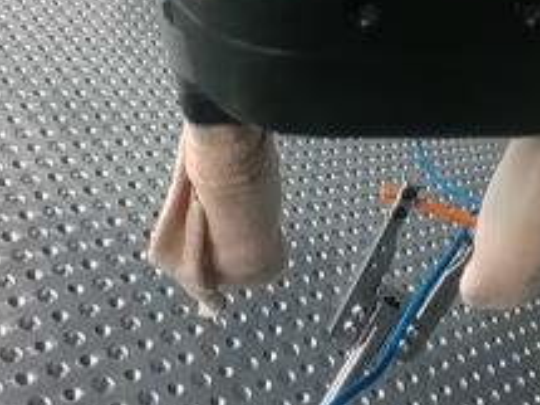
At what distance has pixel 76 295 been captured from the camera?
37.4 centimetres

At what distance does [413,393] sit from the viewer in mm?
398

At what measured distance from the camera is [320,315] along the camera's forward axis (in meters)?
0.423

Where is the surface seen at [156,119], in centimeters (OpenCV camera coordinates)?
(-7.7, -5.7, 53.3)

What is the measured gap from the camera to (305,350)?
0.396 metres

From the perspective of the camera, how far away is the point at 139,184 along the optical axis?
0.465m

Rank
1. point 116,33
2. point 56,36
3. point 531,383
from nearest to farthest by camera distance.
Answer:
1. point 531,383
2. point 56,36
3. point 116,33

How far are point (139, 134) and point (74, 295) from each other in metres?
0.162

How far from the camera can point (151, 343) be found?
1.201 feet

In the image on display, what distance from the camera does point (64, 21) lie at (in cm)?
60.3

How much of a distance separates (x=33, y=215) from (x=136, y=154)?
0.096 meters

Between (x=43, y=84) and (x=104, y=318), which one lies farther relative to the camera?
(x=43, y=84)

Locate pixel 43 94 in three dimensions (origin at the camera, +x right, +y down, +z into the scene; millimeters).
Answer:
(-144, -69, 508)

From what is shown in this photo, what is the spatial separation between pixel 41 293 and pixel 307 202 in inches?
7.91

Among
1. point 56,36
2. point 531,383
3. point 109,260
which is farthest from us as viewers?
point 56,36

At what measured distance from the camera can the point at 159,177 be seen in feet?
1.570

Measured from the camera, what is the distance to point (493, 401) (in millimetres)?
416

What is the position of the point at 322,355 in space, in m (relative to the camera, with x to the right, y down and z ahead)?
(0.028, 0.081, 0.400)

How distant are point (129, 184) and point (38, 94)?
98mm

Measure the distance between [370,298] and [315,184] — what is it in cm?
29.8

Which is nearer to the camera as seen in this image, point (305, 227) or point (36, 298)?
point (36, 298)

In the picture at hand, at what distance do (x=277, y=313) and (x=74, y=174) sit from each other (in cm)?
14.5

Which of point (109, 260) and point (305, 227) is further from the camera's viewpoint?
point (305, 227)
